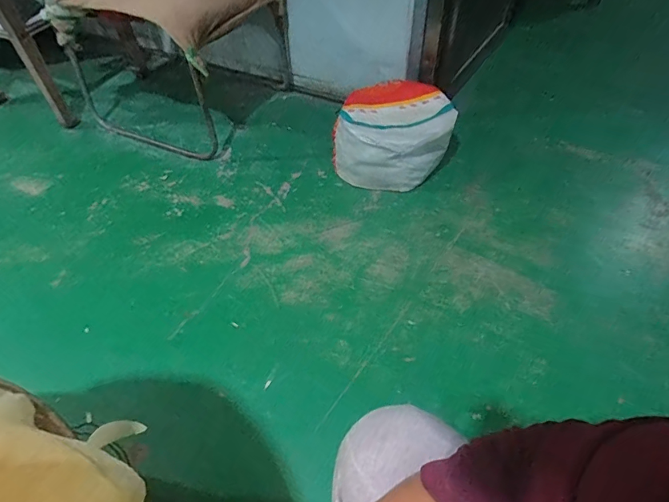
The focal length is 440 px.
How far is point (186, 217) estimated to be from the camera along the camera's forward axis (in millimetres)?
1248

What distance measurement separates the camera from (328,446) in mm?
823

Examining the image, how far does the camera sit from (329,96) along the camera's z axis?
1.619 metres

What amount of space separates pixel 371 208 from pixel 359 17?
1.963 ft

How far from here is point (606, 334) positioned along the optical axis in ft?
3.096

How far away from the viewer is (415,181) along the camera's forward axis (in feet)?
4.103

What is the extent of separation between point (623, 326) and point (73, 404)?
1.147 metres

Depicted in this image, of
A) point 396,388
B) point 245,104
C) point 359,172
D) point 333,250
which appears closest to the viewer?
point 396,388

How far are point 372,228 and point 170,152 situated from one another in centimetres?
69.5

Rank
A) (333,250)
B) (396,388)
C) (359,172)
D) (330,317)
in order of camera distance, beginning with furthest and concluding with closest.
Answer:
(359,172)
(333,250)
(330,317)
(396,388)

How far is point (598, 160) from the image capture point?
129.6cm

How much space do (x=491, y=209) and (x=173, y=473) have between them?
972 mm

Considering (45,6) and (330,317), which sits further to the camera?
(45,6)

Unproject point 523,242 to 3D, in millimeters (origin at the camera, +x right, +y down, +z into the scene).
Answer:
(474, -21, 1106)

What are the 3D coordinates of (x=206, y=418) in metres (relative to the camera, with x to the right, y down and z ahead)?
(-0.244, 0.320, 0.842)

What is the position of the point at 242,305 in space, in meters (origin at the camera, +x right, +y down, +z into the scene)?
(-0.210, 0.124, 1.004)

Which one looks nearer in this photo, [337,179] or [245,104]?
[337,179]

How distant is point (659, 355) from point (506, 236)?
40.6 cm

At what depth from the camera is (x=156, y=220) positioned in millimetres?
1236

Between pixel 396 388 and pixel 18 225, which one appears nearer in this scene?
pixel 396 388

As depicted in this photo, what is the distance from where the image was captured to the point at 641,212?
1147 millimetres

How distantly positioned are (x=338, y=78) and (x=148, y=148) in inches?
26.69

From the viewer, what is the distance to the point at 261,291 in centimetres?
103.2
